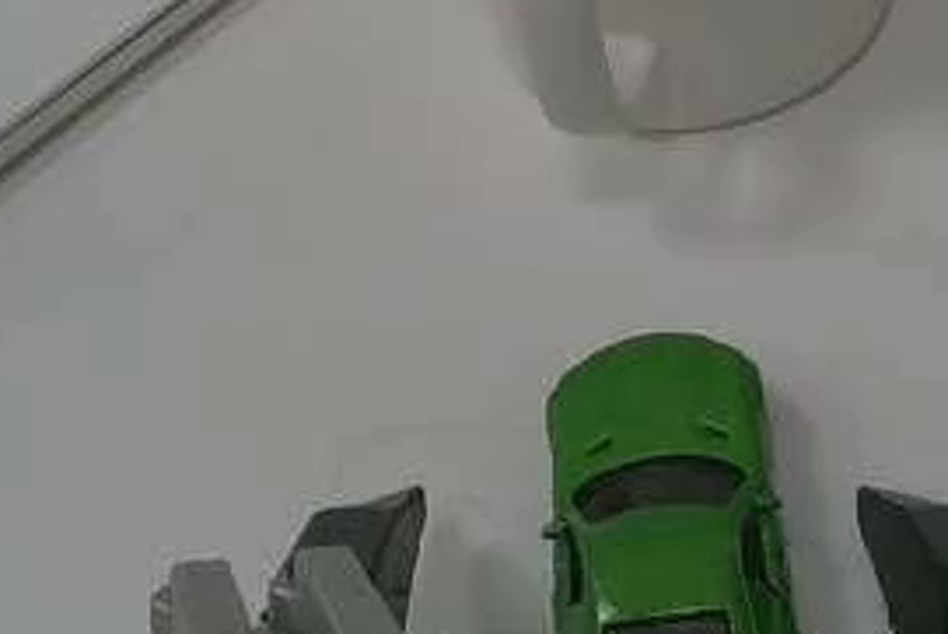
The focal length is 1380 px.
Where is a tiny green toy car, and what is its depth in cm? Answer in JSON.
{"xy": [669, 509], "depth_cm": 20.9}
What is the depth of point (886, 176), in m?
0.273
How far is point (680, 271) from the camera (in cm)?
26.7
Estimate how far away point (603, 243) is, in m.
0.275
